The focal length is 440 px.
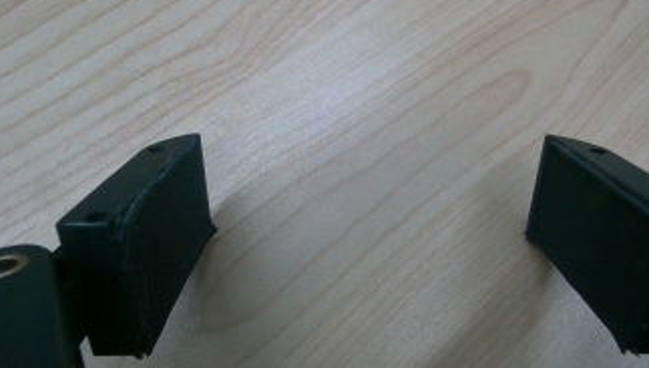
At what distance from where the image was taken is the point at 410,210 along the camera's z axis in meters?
0.11

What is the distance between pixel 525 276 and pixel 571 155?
3.5cm

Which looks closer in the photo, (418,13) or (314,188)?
(314,188)

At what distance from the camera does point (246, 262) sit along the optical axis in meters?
0.10

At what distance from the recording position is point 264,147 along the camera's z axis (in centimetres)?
11.6

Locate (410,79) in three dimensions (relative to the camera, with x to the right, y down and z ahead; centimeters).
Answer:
(2.5, -3.0, 12.3)

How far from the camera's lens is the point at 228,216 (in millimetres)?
109

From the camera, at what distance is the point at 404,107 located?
4.71 inches

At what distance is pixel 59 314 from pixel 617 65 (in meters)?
0.15

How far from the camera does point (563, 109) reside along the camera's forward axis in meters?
0.12

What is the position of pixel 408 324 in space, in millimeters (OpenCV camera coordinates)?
(19, 32, 98)

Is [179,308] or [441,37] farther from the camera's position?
[441,37]

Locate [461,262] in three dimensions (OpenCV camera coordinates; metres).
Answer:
(0.033, 0.019, 0.103)

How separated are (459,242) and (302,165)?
0.04m

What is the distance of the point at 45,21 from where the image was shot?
0.14 metres

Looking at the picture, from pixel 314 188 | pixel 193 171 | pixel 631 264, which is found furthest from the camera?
pixel 314 188

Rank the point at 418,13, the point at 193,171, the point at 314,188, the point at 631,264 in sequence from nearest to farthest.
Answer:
the point at 631,264 < the point at 193,171 < the point at 314,188 < the point at 418,13

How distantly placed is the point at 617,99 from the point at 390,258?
81 mm

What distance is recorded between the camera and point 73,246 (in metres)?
0.06

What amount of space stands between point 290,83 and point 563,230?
0.08 meters

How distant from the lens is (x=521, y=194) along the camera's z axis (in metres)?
0.11

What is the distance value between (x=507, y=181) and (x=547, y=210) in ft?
0.08

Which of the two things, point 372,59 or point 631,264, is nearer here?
point 631,264
